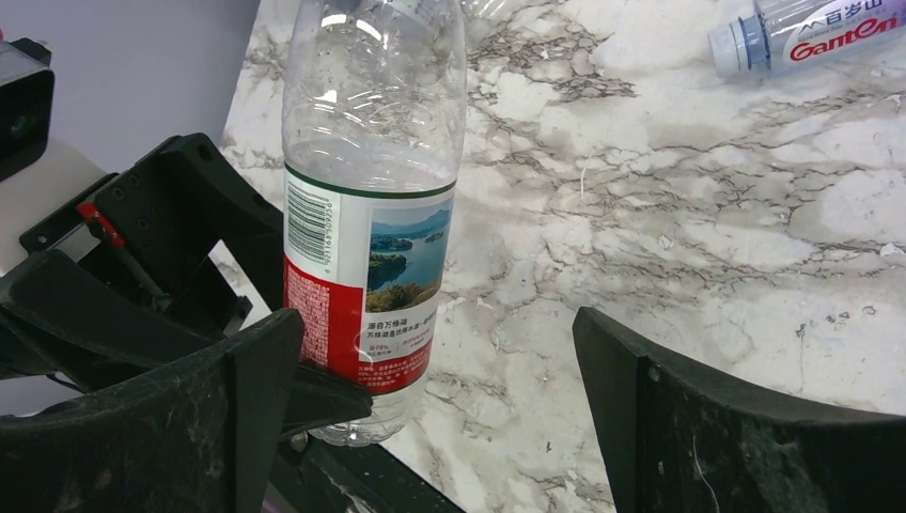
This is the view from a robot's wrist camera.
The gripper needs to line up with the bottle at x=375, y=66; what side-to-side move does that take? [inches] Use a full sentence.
Seen from the wrist camera, the bottle at x=375, y=66 is offset from the fingertips by 0.7 in left.

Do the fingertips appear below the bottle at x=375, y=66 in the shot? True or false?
True.

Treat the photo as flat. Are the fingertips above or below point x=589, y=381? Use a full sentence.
In the photo, the fingertips are above point x=589, y=381.

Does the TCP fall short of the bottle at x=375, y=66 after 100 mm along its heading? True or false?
False.

